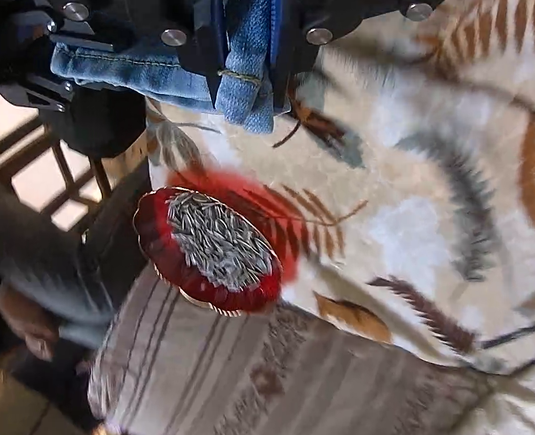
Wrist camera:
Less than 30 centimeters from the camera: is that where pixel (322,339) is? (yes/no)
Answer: no
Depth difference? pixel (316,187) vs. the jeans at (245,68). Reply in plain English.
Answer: By about 21.8 centimeters.
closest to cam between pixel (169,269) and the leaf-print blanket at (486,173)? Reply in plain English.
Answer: The leaf-print blanket at (486,173) is closer.
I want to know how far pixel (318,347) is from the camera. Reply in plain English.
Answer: The camera is 44.3 centimeters from pixel (318,347).
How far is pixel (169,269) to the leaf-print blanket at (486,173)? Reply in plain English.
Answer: approx 40.7 centimeters
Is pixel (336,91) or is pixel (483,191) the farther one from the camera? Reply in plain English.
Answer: Pixel (483,191) is deeper.
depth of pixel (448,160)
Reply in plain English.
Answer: Maybe 21.9 centimeters.
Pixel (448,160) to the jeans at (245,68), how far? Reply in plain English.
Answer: 19.2 centimeters or so.
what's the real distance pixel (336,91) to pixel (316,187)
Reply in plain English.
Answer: Close to 12.3 centimeters.
